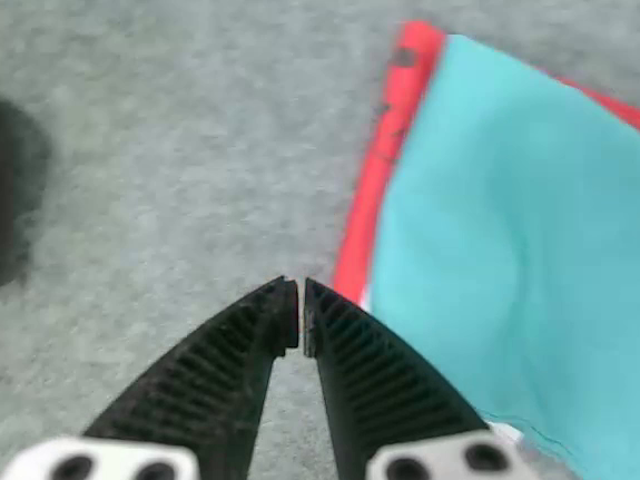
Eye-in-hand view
How far away does the teal shirt at pixel <534, 242> sit from the point where this was shot, in meters? Answer: Approx. 0.208 metres
Figure out whether pixel <254, 364> or pixel <630, 428> is nearer the camera. Answer: Pixel <254, 364>
Pixel <320, 35> and pixel <128, 429>: which one is nearer to the camera? Answer: Pixel <128, 429>
Tell me the distance from the camera to pixel <298, 105>. Answer in meters. Answer: Approx. 0.232 metres
I need to know: is pixel <200, 176> over 0.1 metres from the camera? (yes/no) Answer: Yes
